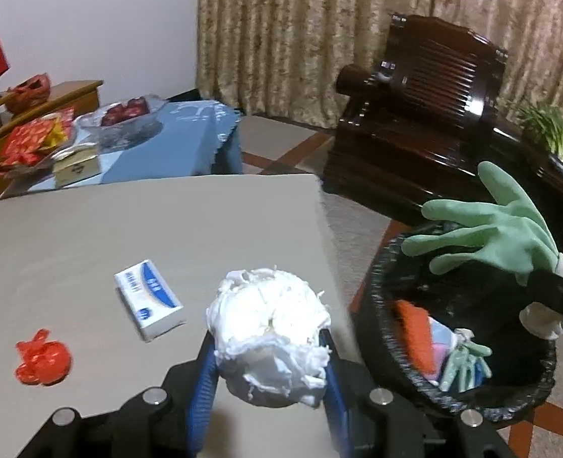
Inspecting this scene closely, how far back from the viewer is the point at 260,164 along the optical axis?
172.8 centimetres

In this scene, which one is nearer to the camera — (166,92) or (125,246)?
(125,246)

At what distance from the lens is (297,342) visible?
0.10 metres

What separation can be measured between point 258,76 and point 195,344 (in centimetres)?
229.9

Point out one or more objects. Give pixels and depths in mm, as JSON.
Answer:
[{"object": "beige table", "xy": [14, 260], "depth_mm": 418}, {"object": "glove", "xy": [493, 234], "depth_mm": 149}, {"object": "crumpled white tissue ball", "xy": [268, 323], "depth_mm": 105}, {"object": "white-and-blue tissue pack", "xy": [147, 299], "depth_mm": 348}, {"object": "red crumpled wrapper", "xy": [42, 359], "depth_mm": 260}, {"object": "blue-clothed side table", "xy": [169, 134], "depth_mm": 813}]

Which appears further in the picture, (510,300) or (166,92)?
(166,92)

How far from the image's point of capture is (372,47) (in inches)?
67.50

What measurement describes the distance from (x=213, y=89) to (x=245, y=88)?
33.4 centimetres

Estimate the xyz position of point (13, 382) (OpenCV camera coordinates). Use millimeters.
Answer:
(-354, 189, 255)

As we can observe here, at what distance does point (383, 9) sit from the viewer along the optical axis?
1.51 m

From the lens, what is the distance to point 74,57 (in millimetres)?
1371

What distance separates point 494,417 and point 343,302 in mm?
256

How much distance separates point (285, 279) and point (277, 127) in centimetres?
219.9

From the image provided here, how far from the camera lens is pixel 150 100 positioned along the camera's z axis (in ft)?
2.67

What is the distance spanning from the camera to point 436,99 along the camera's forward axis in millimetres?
1504

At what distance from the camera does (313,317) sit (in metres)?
0.11

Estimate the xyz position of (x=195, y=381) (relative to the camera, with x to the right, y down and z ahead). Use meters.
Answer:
(-0.026, 0.045, 0.082)

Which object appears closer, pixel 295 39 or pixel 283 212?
pixel 283 212
